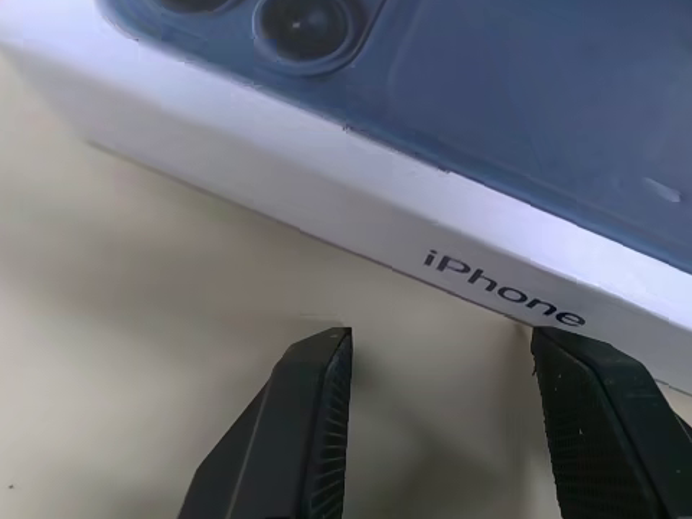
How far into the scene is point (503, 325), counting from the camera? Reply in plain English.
Estimated at 10.3 centimetres.
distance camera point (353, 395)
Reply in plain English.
Approximately 9.7 centimetres.
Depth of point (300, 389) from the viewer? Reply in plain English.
7.9 centimetres or so.
